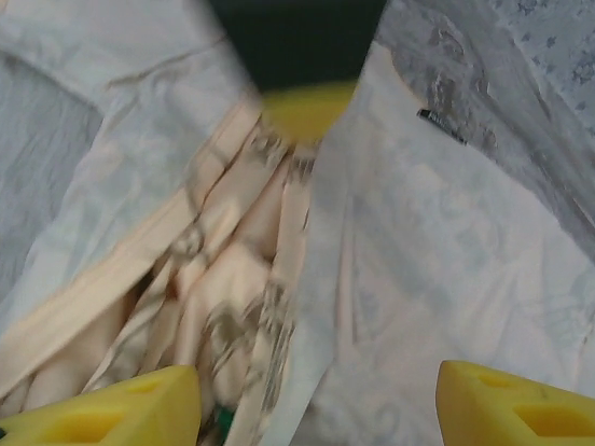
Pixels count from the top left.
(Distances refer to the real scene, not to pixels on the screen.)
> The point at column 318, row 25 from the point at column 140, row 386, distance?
Somewhere around 0.108 m.
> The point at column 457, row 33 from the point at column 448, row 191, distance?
Somewhere around 0.231 m.
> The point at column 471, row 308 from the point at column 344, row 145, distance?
Somewhere around 0.153 m.
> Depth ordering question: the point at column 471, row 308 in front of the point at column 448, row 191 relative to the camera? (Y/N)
Y.
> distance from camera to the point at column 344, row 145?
It's roughly 0.326 m from the lens.
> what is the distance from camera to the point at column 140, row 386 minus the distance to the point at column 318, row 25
-0.044 m.
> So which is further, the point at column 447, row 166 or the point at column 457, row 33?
The point at column 457, row 33 is deeper.
